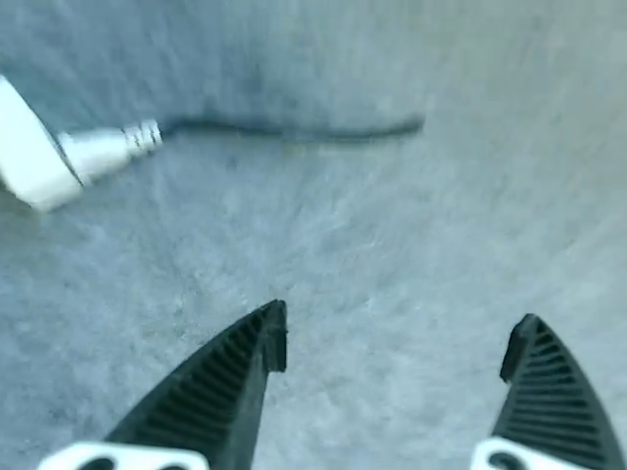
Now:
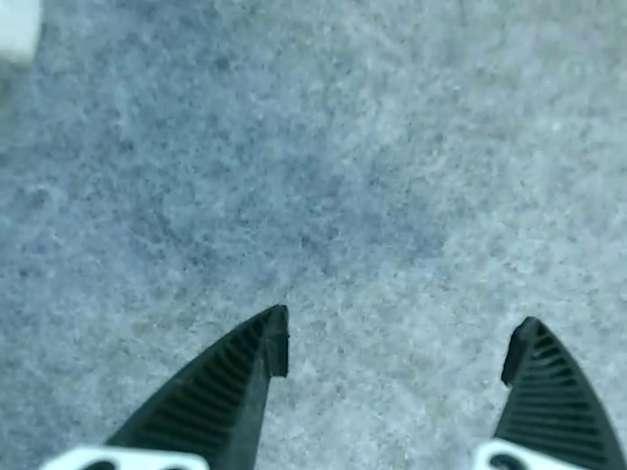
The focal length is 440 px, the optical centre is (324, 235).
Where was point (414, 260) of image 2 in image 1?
[344, 310]
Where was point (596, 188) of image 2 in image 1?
[474, 275]
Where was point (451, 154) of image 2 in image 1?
[378, 240]
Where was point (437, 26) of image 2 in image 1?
[380, 153]
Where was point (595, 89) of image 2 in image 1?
[482, 208]
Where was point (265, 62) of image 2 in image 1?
[260, 162]
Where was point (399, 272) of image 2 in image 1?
[332, 317]
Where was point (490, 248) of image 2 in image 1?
[397, 308]
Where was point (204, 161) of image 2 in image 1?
[208, 223]
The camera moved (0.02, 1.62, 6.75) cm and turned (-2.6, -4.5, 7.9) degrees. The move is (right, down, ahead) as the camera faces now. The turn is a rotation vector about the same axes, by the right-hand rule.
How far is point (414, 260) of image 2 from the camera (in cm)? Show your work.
Match in image 1: (344, 310)
Lens distortion: small
Without the rotation = (344, 310) rotated by (2.6, 4.5, -7.9) degrees = (387, 284)
Parallax in x = 387 − 414 = -27 px
Pixels from centre = 387 − 324 = 63 px
Depth = (focal length × move right − pixels from centre × move ahead) / parallax = (440 × 0.02 − 63 × 6.75) / (-27) = (8.8 − 425.25) / (-27) = -416.45 / (-27) = 15.4 cm
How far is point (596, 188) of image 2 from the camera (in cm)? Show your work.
Match in image 1: (474, 275)
Lens distortion: small
Without the rotation = (474, 275) rotated by (2.6, 4.5, -7.9) degrees = (516, 232)
Parallax in x = 516 − 596 = -80 px
Pixels from centre = 516 − 324 = 192 px
Depth = (focal length × move right − pixels from centre × move ahead) / parallax = (440 × 0.02 − 192 × 6.75) / (-80) = (8.8 − 1296) / (-80) = -1287.2 / (-80) = 16.1 cm
